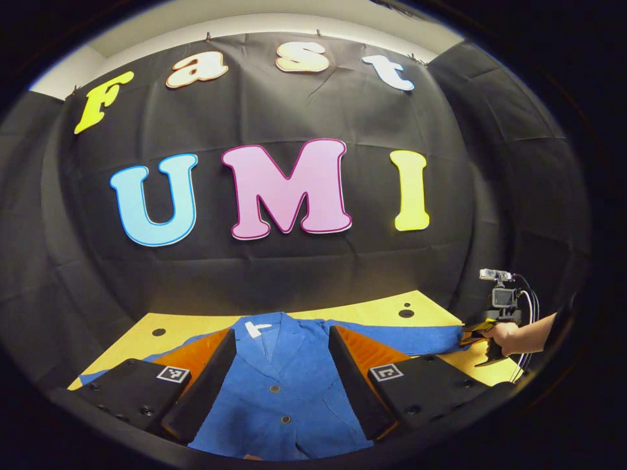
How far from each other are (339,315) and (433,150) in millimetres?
738

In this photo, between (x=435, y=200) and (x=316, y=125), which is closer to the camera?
(x=316, y=125)

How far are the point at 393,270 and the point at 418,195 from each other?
0.31 metres

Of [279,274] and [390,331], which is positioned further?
[279,274]

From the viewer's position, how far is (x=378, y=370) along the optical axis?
0.08 meters

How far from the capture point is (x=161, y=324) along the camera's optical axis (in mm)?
553

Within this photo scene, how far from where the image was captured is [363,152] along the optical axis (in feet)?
1.91

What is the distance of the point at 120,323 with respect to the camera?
22.79 inches

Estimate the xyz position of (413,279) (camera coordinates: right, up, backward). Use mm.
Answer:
(401, -190, -741)

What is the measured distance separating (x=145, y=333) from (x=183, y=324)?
15.9cm

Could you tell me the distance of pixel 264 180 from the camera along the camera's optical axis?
1.858 feet

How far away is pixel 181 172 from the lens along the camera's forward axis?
51.8 centimetres

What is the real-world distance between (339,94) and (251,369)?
906mm

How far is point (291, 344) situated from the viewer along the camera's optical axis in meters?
0.49

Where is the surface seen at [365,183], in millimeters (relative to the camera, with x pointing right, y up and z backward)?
(162, 178, -608)

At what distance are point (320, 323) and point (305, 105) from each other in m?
0.76

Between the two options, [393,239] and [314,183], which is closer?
[314,183]

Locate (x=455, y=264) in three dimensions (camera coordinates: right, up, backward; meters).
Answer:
(0.635, -0.138, -0.758)

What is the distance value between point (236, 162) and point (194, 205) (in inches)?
7.70

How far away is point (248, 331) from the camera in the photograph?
0.56 metres

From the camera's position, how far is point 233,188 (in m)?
0.56
